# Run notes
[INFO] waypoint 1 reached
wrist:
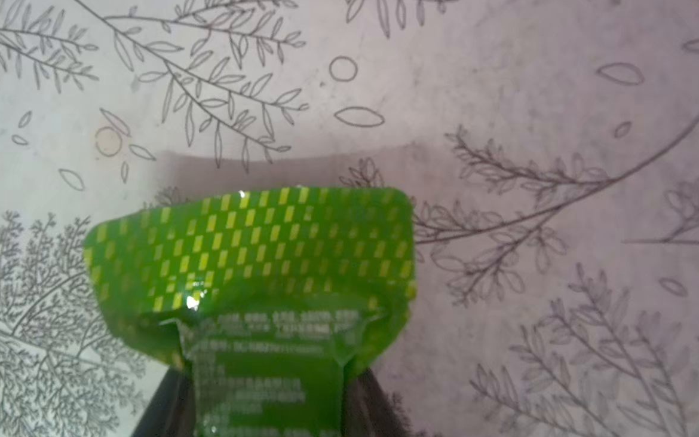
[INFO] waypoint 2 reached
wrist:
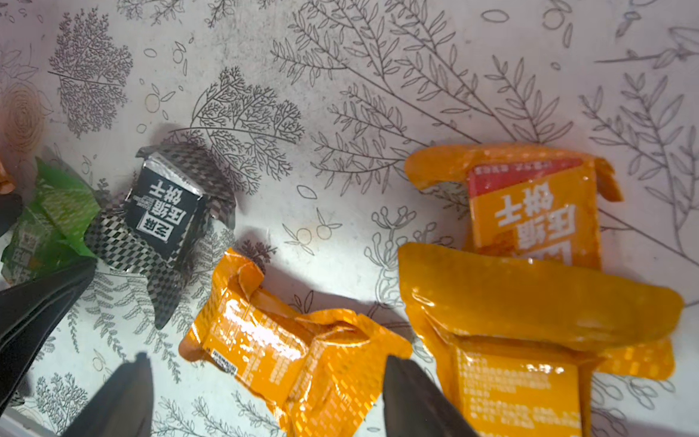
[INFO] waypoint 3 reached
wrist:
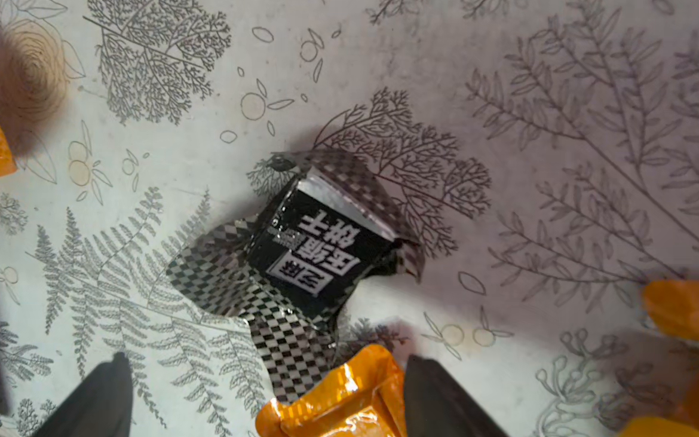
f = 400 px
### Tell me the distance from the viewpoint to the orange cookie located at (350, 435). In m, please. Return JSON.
{"value_m": 0.140}

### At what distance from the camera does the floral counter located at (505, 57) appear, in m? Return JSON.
{"value_m": 0.122}

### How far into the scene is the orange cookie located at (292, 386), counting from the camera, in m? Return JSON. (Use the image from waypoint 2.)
{"value_m": 0.171}

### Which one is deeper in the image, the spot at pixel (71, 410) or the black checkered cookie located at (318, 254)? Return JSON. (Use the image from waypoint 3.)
{"value": "black checkered cookie located at (318, 254)"}

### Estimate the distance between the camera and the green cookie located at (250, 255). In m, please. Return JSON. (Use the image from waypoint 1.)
{"value_m": 0.080}

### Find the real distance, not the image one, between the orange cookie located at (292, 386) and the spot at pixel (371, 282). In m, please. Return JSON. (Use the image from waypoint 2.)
{"value_m": 0.050}

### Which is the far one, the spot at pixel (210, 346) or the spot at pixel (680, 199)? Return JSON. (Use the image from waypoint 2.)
{"value": "spot at pixel (210, 346)"}

